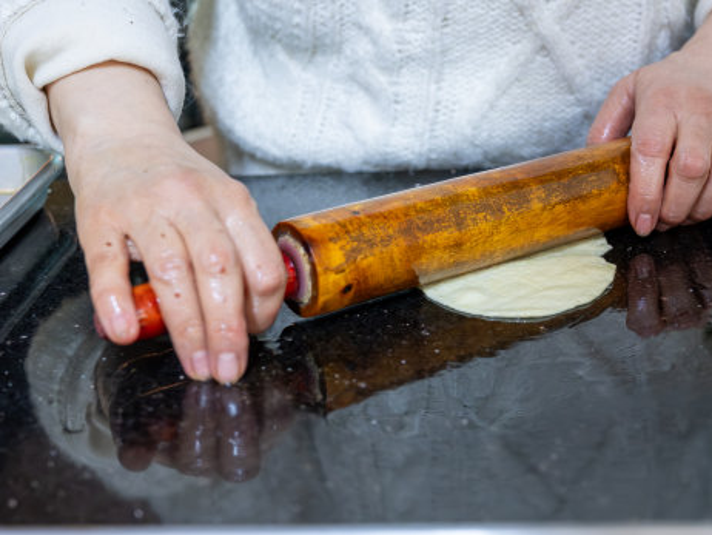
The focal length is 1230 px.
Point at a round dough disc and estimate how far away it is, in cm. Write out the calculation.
Pixel: (530, 284)
Opposite edges: (429, 298), (614, 267)
Span in the image = √((614 − 429)² + (298 − 267)²) = 188 px
Real span ≈ 10.0 cm
Distance from the camera = focal length × real span ÷ span in the image = 1230 × 10.0 ÷ 188 = 65.4 cm
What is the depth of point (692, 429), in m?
0.518
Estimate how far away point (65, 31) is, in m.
0.645
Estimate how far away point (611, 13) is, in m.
0.785
